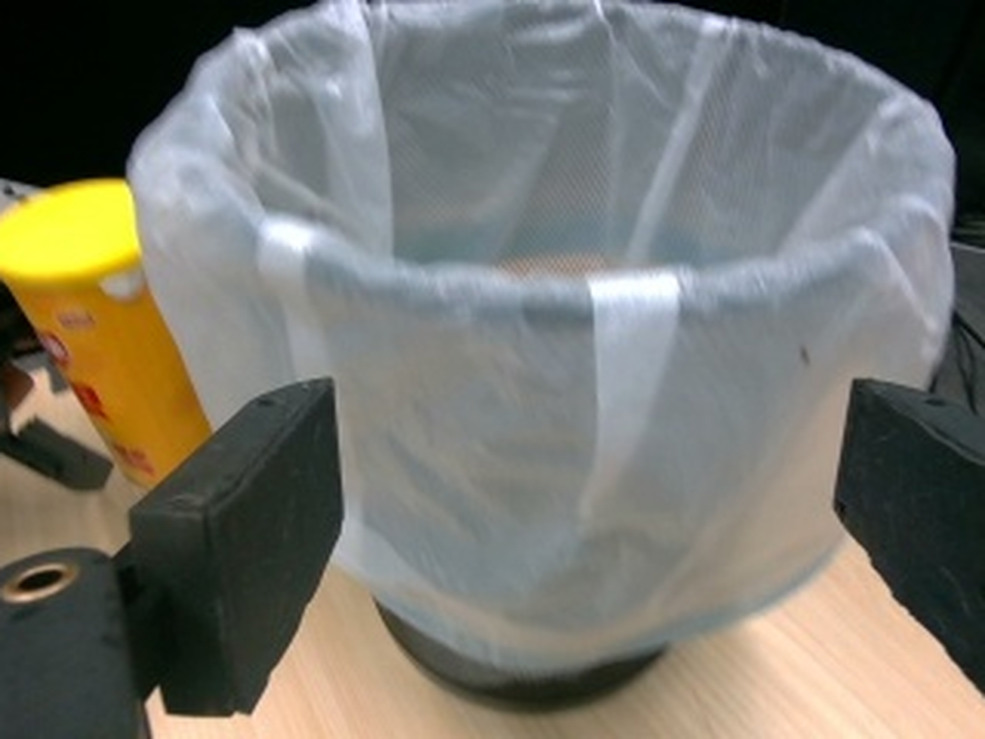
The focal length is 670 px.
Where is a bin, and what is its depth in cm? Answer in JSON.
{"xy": [570, 309], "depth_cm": 13.6}
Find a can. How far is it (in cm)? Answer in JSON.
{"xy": [93, 309], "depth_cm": 26.4}
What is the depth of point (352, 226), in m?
0.294
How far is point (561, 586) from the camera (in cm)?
18.5
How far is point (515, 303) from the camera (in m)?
0.136
